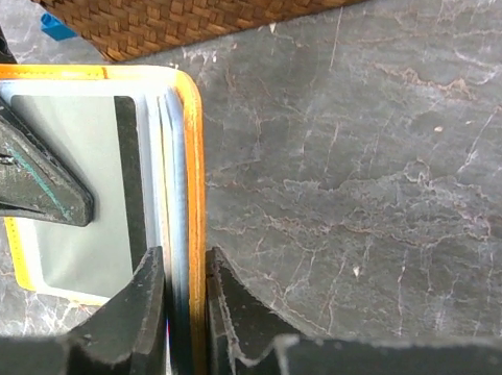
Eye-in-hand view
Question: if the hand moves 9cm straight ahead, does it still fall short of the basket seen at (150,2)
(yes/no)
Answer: yes

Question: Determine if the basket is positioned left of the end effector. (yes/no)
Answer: yes

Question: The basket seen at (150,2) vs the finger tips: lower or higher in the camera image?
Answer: higher

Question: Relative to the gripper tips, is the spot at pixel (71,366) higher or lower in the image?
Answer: lower

